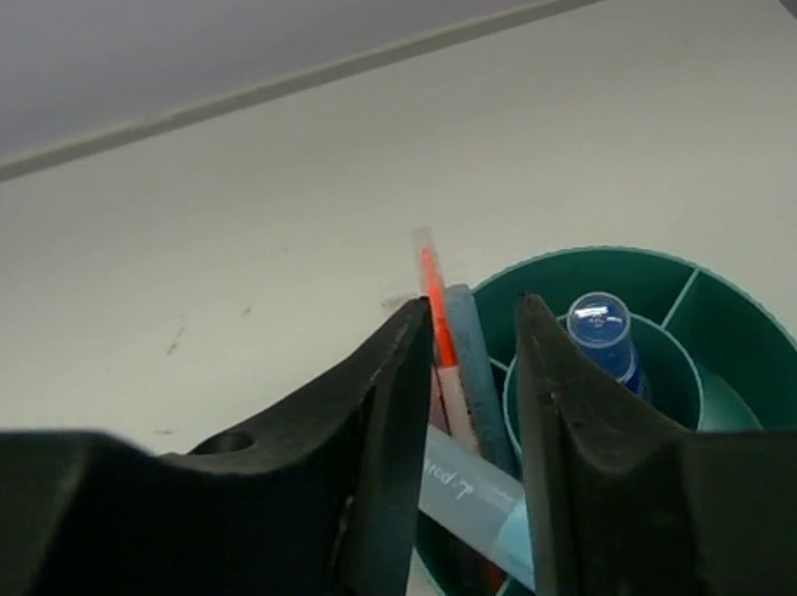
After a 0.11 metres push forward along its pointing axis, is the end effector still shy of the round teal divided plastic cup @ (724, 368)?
No

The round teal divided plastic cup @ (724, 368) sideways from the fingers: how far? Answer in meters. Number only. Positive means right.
0.097

